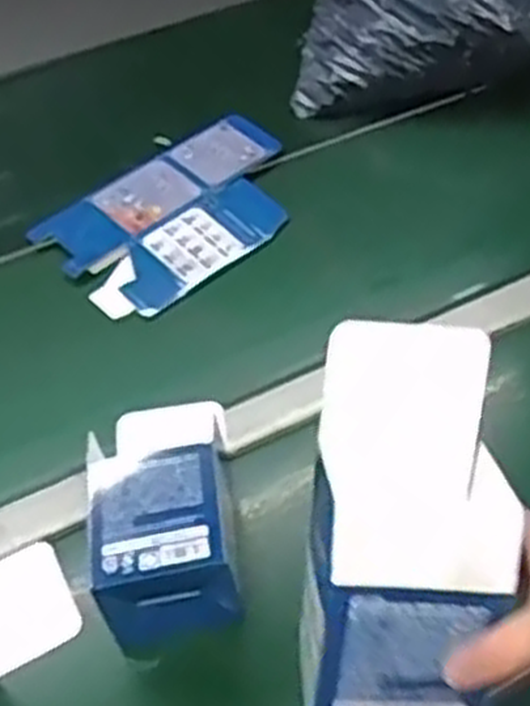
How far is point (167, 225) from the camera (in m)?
0.883
